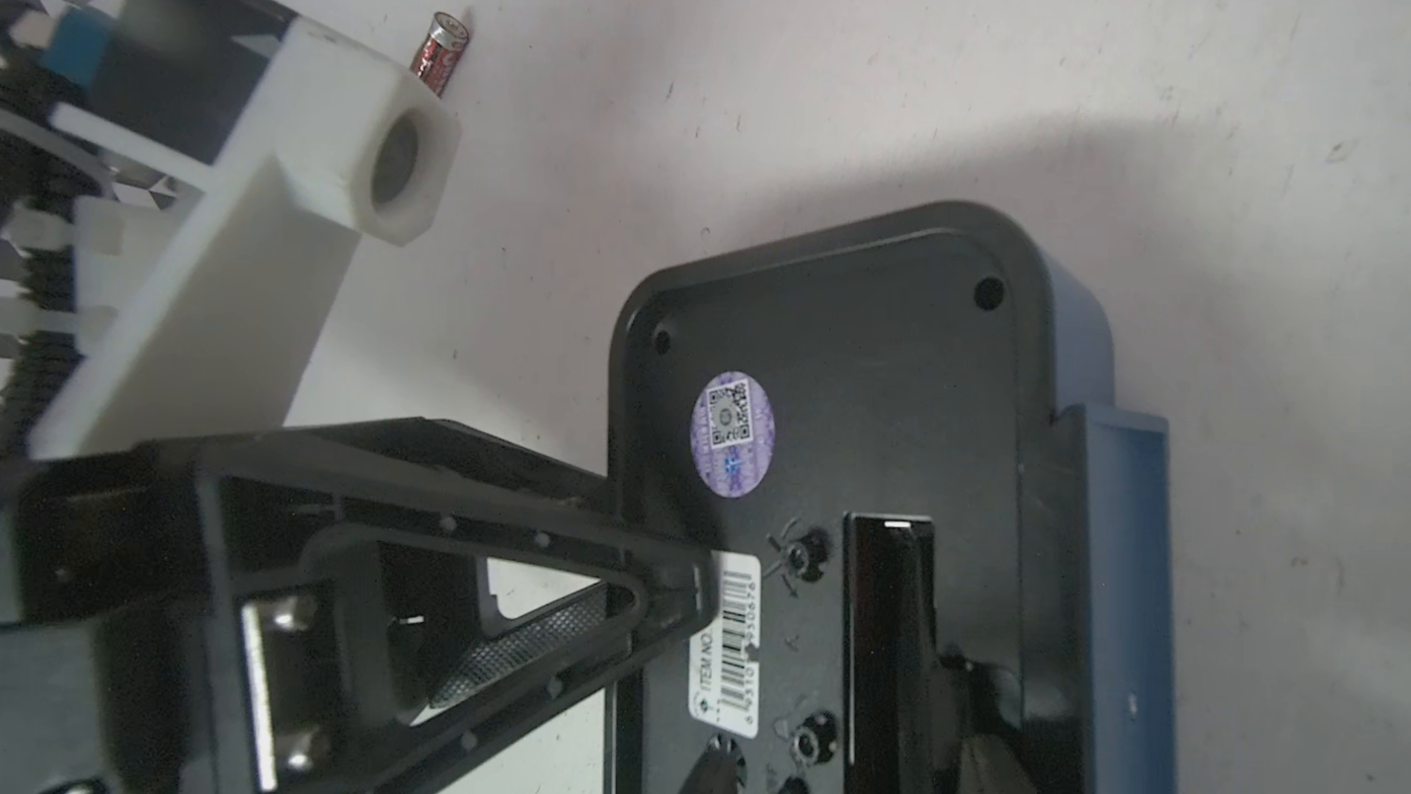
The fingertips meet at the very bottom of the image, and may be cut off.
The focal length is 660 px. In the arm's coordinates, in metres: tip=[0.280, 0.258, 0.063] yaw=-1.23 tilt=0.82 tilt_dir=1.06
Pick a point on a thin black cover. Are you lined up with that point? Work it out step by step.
Thin black cover: pixel (924, 770)
Going straight down, the gripper lands at: (839, 738)
Error right in the picture ~ 0.017 m
Error up in the picture ~ 0.001 m
Picture right, in the arm's axes = (cos(yaw), sin(yaw)) = (cos(-1.23), sin(-1.23)) = (0.334, -0.942)
Picture up, in the arm's axes = (-sin(yaw), cos(yaw)) = (0.942, 0.334)
Move = error right * picture right + error up * picture up = 0.017 * (0.334, -0.942) + 0.001 * (0.942, 0.334) = (0.007, -0.016) m
New position = tip + move = (0.280, 0.258) + (0.007, -0.016) = (0.287, 0.242) m
Distance to move = sqrt(0.007**2 + (-0.016)**2) = 0.017 m
Lined up (within 0.02 m)? 0.017 < 0.02, so yes
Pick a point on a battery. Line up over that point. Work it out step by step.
Battery: pixel (439, 52)
Going straight down, the gripper lands at: (839, 738)
Error right in the picture ~ -0.208 m
Error up in the picture ~ 0.201 m
Picture right, in the arm's axes = (cos(yaw), sin(yaw)) = (cos(-1.23), sin(-1.23)) = (0.334, -0.942)
Picture up, in the arm's axes = (-sin(yaw), cos(yaw)) = (0.942, 0.334)
Move = error right * picture right + error up * picture up = -0.208 * (0.334, -0.942) + 0.201 * (0.942, 0.334) = (0.120, 0.263) m
New position = tip + move = (0.280, 0.258) + (0.120, 0.263) = (0.400, 0.521) m
Distance to move = sqrt(0.120**2 + 0.263**2) = 0.289 m
Lined up to begin with (within 0.02 m)? 0.289 >= 0.02, so no
